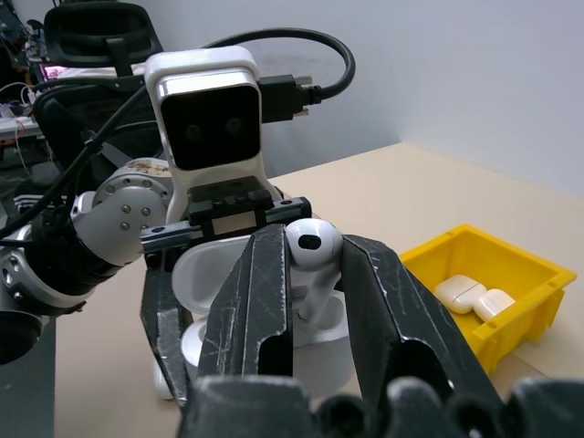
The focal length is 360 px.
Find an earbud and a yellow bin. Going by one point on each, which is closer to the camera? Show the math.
Earbud: at (315, 241), depth ≈ 9.8 cm
Yellow bin: at (465, 251), depth ≈ 40.4 cm
Depths: 9.8 < 40.4
Closer to the camera: earbud
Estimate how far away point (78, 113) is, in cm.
20.2
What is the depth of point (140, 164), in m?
0.228
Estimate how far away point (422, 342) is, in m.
0.060
